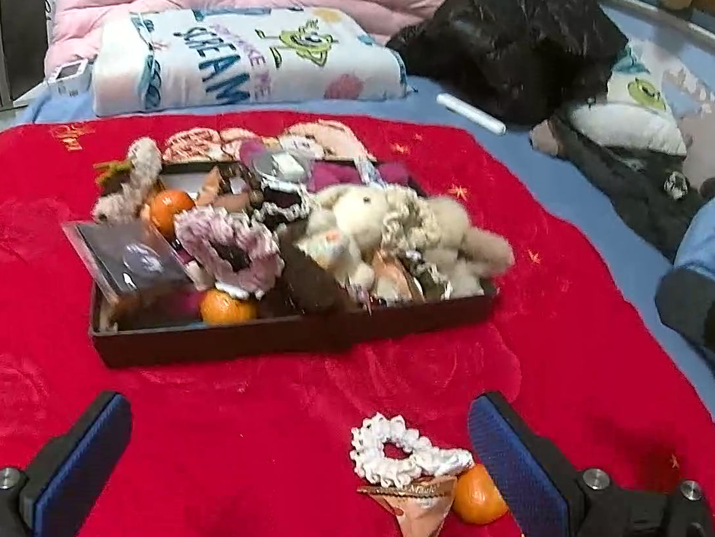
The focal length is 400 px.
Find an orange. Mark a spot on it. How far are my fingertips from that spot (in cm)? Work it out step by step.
Where the fingertips would meet: pixel (300, 379), depth ≈ 13.1 cm
Orange: pixel (221, 308), depth ≈ 26.1 cm
Forward = object depth - fingertip depth = 26.1 - 13.1 = 13.0 cm
Right of the fingertips ≈ -5.2 cm
Down from the fingertips ≈ -1.3 cm
Total distance = √(forward² + right² + down²) = √(13.0² + (-5.2)² + (-1.3)²) = 14.1 cm
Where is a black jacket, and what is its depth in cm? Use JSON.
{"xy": [522, 42], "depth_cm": 68.3}
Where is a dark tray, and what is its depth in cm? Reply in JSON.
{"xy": [279, 331], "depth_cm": 26.8}
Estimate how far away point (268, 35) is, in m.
0.692
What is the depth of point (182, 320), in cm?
27.6
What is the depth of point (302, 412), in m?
0.254
